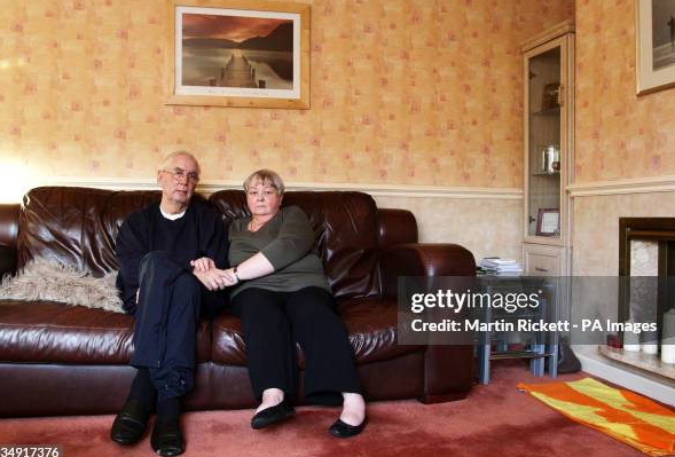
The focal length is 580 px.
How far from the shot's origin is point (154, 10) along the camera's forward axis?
313cm

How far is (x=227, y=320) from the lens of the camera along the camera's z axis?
84.8 inches

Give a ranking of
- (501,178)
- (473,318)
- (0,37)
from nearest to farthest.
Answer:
(473,318) → (0,37) → (501,178)

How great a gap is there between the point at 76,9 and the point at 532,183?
8.89 ft

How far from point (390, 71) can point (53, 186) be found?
1.91 meters

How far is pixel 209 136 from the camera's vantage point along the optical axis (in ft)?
10.4

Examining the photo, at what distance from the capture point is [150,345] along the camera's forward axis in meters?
1.94

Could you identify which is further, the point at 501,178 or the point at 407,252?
the point at 501,178

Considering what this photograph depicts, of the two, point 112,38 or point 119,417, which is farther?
point 112,38

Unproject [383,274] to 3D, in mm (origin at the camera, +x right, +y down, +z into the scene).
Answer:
(221, 221, 2819)

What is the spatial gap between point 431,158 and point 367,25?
0.85 metres

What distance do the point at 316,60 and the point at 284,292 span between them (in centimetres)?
154

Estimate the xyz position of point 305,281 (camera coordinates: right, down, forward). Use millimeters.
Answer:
(-130, 214, 2372)

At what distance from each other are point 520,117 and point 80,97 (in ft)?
8.26

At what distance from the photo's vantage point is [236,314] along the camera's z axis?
2.23 metres

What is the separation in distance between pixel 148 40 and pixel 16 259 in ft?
4.35

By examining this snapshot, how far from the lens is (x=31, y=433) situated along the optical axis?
1.94m

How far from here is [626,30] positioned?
271 centimetres

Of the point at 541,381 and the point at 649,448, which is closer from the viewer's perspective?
the point at 649,448

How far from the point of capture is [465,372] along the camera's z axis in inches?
92.8

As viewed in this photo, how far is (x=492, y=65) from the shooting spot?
352 cm

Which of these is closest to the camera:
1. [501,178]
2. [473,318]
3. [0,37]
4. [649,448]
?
[649,448]

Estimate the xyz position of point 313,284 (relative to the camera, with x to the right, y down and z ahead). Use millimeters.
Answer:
(-98, 229, 2385)
